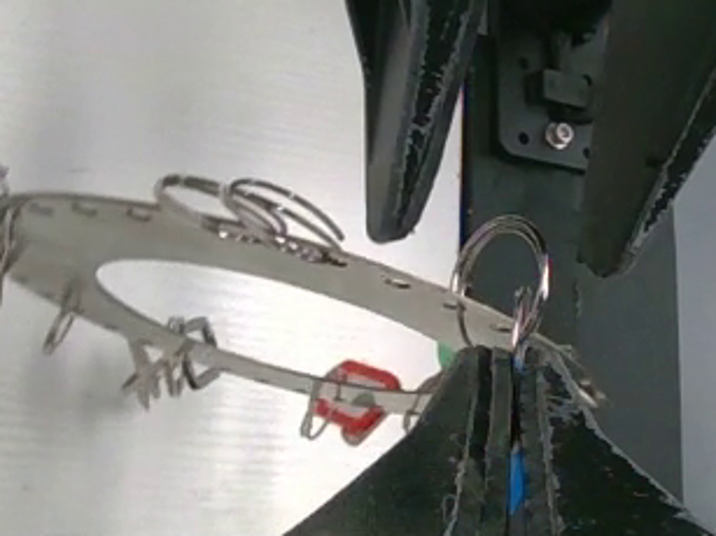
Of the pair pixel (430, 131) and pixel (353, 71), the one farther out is pixel (353, 71).
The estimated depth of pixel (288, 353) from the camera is 42.7 centimetres.
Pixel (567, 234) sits 50.2 centimetres from the camera.
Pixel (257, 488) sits 41.1 centimetres from the camera.
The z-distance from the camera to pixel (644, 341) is 51.0 centimetres.
